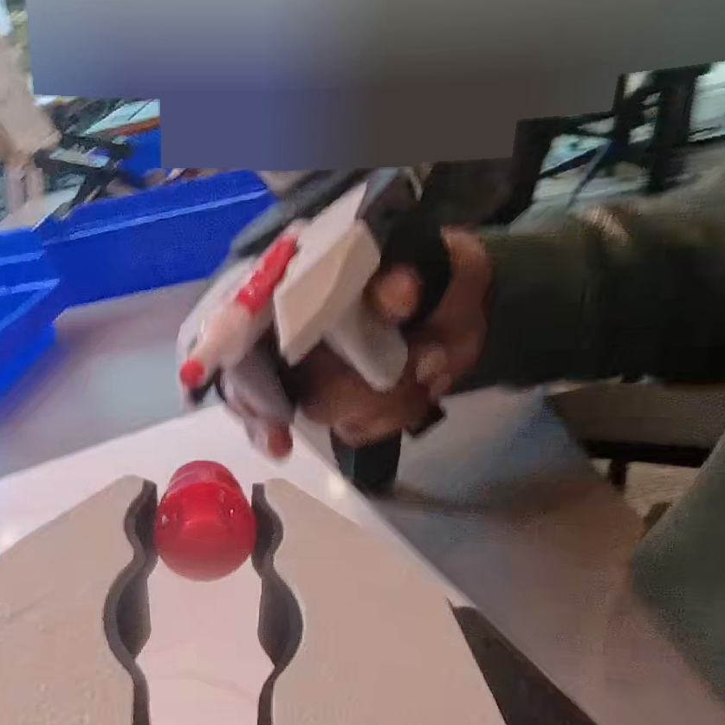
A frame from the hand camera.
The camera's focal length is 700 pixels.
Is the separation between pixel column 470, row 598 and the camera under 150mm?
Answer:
Nope
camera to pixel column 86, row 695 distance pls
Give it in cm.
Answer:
6.8
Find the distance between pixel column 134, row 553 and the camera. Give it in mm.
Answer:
97
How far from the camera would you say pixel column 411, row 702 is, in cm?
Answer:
7.6
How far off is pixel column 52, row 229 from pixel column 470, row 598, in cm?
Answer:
78.6
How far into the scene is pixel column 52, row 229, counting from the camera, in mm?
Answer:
886
